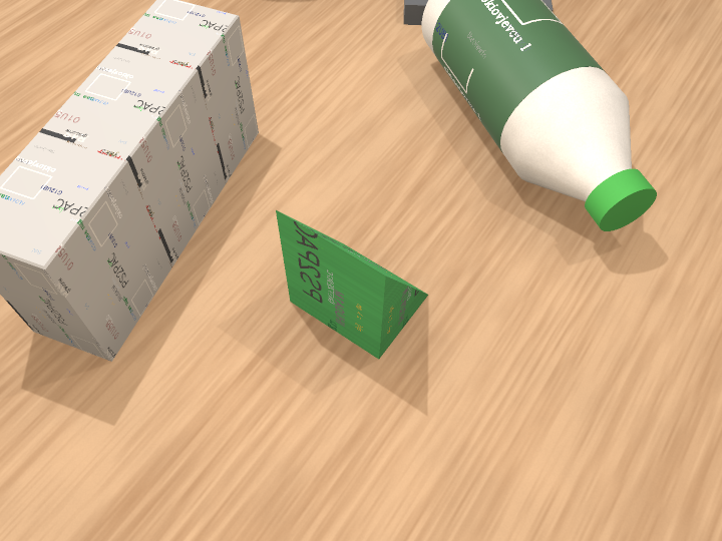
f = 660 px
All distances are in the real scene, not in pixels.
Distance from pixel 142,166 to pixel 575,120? 19.7cm
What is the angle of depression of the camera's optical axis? 57 degrees
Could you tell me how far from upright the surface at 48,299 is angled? 0 degrees
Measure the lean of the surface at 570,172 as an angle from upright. 16 degrees
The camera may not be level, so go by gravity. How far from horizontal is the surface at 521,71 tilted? 36 degrees
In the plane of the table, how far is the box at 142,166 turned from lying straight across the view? 69 degrees
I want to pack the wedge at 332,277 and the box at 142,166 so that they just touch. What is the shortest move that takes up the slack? 6.3cm
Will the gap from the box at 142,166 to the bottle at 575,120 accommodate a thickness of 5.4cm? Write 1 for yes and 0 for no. 1
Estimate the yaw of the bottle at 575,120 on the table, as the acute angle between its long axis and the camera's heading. 23 degrees
